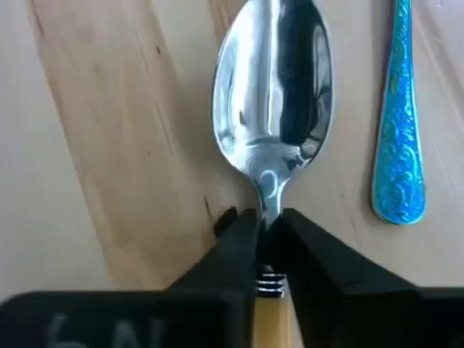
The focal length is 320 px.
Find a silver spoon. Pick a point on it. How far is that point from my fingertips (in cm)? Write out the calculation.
Where the fingertips would meet: at (276, 225), depth ≈ 10.9 cm
Silver spoon: at (274, 73), depth ≈ 9.0 cm
Forward = object depth - fingertip depth = 9.0 - 10.9 = -1.9 cm
Right of the fingertips ≈ -0.2 cm
Down from the fingertips ≈ -4.6 cm
Straight-line distance = √(forward² + right² + down²) = √((-1.9)² + (-0.2)² + (-4.6)²) = 5.0 cm
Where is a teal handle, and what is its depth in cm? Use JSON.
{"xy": [398, 188], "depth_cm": 9.5}
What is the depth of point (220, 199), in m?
0.092
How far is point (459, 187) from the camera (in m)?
0.100
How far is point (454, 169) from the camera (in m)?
0.100
